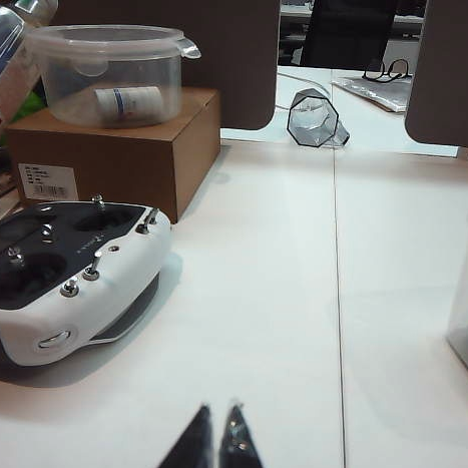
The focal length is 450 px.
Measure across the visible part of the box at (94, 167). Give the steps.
Actual span: about 25.7 cm
Edges: (18, 180), (218, 148)
Span in pixels = sqrt((218 - 18)^2 + (180 - 148)^2) = 203 px
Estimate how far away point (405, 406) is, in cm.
29.1
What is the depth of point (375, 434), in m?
0.27
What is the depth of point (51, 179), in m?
0.47
